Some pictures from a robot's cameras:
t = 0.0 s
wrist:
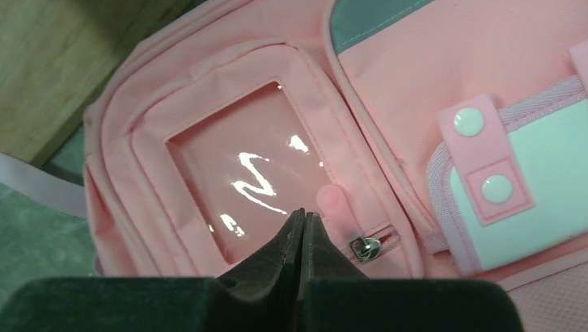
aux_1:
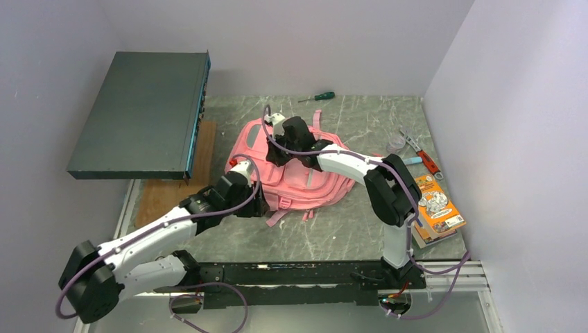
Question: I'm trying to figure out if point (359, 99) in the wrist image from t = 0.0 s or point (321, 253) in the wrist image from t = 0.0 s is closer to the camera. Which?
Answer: point (321, 253) in the wrist image from t = 0.0 s

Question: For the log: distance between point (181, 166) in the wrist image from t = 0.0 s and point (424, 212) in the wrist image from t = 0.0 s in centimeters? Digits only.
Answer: 12.8

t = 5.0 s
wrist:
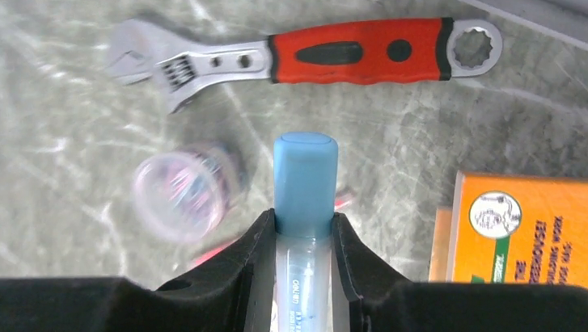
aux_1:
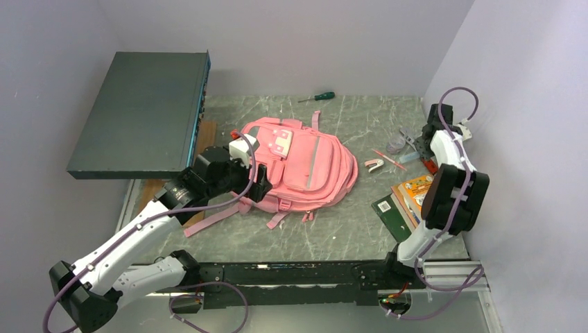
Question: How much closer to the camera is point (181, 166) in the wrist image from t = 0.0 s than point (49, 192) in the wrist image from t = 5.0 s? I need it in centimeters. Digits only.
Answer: 13.6

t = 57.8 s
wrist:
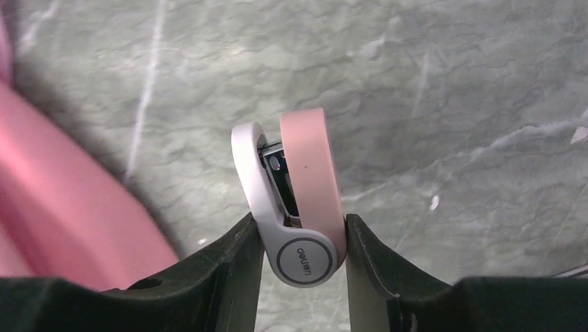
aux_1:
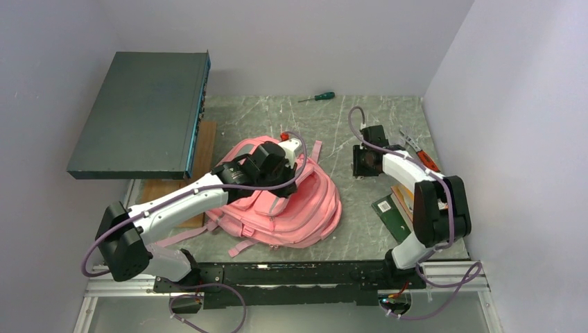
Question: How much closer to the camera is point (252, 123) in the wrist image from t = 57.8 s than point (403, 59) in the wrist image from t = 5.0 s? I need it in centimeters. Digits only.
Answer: 7.3

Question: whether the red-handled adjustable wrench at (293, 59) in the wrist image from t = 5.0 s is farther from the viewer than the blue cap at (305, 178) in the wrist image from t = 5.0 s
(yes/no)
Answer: yes

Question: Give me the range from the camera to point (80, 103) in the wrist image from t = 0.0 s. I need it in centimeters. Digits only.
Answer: 30.6

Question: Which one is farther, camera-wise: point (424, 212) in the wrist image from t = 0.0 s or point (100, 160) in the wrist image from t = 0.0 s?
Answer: point (100, 160) in the wrist image from t = 0.0 s

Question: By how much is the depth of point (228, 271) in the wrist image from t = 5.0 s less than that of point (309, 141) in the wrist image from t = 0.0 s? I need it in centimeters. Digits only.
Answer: 9.8

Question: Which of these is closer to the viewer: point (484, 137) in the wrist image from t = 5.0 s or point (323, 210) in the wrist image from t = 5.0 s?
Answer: point (323, 210) in the wrist image from t = 5.0 s

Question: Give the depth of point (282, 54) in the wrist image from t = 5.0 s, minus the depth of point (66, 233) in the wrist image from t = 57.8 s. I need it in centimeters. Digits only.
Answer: 5.4

